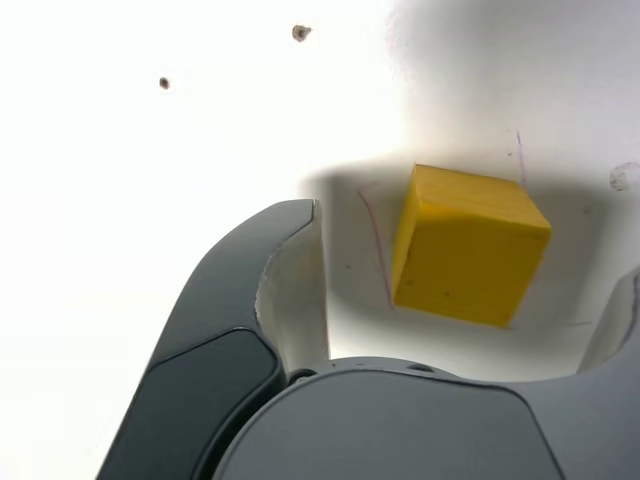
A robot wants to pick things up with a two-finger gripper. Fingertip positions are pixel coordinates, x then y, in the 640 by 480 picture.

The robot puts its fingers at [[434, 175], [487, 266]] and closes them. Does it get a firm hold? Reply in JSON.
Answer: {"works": false, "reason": "too_narrow"}

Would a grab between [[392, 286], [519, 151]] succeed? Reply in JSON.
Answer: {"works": true}

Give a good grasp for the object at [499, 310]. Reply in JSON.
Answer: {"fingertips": [[366, 254], [557, 197]]}

